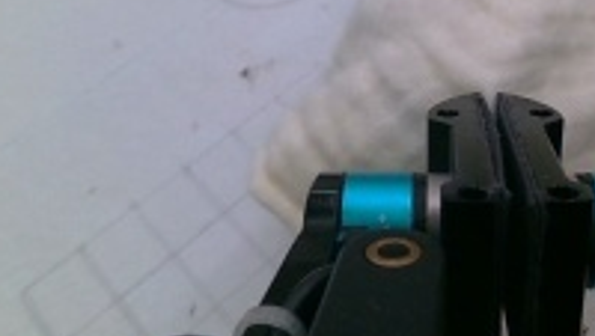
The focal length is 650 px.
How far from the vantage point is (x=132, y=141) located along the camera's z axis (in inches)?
9.39

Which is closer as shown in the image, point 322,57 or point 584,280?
point 584,280

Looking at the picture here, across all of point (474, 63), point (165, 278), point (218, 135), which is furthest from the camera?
point (218, 135)

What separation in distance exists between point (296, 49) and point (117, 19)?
7.8 centimetres

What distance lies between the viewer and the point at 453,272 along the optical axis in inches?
3.13

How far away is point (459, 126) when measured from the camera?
0.334ft

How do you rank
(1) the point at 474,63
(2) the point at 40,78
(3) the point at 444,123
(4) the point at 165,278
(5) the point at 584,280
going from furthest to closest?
(2) the point at 40,78 → (4) the point at 165,278 → (1) the point at 474,63 → (3) the point at 444,123 → (5) the point at 584,280

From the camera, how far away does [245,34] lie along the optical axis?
0.839ft

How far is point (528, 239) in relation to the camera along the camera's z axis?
0.078m

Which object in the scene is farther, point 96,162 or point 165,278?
point 96,162

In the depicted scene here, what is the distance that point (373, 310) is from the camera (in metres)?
0.063

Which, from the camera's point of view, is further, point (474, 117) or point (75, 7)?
point (75, 7)

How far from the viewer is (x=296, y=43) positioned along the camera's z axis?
0.248m

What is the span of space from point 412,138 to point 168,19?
0.147 meters

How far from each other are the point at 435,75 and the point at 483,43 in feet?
0.048

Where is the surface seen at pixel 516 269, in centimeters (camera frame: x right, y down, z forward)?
(2.9, 1.4, 8.3)

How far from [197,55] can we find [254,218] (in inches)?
3.05

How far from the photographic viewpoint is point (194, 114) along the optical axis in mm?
239

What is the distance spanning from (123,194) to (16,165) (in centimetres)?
4.4

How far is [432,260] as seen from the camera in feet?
0.230

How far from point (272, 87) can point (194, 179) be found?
43 mm

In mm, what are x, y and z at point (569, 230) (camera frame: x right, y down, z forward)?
(33, 8, 75)

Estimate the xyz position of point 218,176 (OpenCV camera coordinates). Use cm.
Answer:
(-2.5, 0.3, 22.2)
